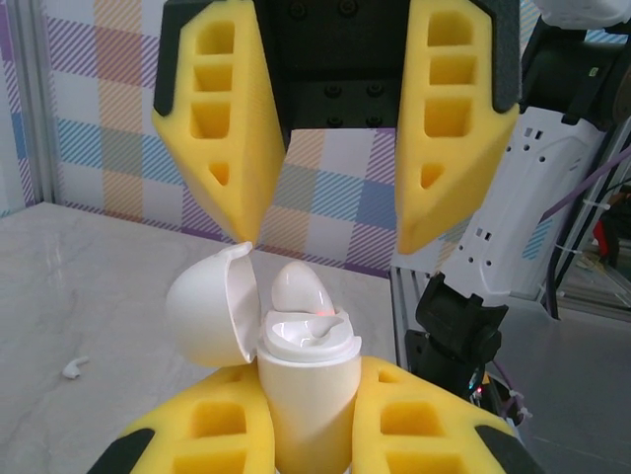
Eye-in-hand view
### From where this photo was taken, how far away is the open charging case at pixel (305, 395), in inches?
Around 2.6 inches.

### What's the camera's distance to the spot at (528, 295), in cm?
Looks like 74.6 centimetres.

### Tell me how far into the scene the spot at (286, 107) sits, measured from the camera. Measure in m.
That's 0.145 metres.

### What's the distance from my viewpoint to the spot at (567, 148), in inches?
Somewhere near 13.4 inches.

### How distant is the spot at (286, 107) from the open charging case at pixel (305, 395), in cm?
The distance is about 11.0 centimetres.

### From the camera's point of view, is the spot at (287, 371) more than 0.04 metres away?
yes

